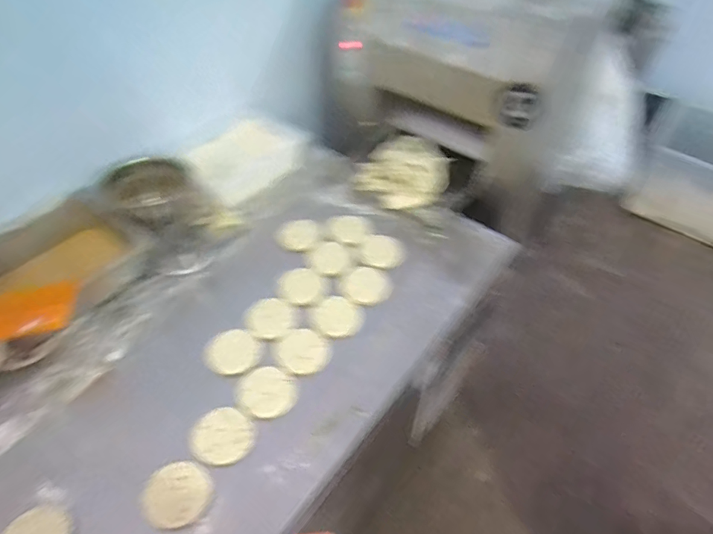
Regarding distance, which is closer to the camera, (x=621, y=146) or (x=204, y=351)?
(x=204, y=351)

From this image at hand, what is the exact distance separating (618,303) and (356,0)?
1538mm

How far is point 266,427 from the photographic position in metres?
0.807

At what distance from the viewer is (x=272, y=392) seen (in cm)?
84.6

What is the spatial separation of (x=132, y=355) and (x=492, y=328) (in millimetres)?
1548

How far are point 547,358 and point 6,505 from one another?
186.8 cm

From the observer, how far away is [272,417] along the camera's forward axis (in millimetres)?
821

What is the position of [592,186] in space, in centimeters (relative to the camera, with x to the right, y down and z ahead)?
(71.6, -24.5, 144.5)

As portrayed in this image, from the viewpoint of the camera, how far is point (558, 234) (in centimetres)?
217.4

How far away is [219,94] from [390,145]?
0.449m

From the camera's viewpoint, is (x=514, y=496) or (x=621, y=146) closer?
(x=621, y=146)

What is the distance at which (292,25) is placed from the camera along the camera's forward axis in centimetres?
111.8

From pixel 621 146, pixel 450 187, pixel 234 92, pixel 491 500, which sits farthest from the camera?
pixel 491 500

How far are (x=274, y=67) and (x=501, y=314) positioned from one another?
4.580ft

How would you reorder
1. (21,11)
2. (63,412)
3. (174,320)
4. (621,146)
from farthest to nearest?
(621,146)
(174,320)
(63,412)
(21,11)

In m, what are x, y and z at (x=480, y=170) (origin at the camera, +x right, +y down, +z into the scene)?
(0.314, -0.245, 1.204)

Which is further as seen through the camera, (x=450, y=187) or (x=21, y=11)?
(x=450, y=187)

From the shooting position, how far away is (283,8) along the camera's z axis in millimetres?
1059

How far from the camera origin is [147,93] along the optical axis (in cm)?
84.0

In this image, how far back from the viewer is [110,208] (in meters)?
1.060

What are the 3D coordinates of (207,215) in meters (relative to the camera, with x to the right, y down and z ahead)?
(-0.357, -0.123, 1.135)

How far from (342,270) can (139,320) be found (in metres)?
0.422

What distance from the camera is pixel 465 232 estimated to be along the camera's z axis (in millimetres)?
1101
